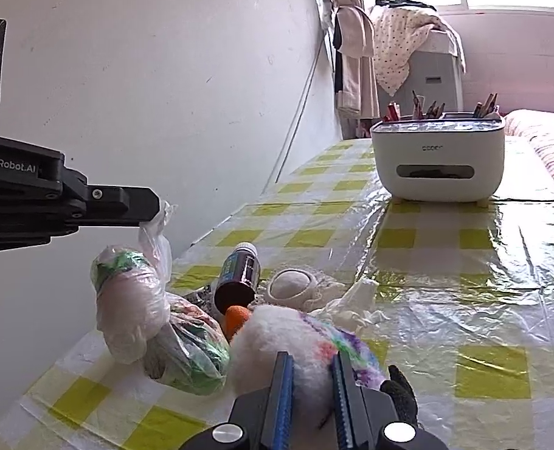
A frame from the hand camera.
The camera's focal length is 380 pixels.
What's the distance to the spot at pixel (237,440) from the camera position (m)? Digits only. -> 0.07
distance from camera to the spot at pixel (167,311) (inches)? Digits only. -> 7
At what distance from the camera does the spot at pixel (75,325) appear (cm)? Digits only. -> 59
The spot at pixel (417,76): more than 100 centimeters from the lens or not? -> yes
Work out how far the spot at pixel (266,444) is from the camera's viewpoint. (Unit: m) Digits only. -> 0.07
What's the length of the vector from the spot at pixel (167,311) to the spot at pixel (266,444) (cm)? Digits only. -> 13
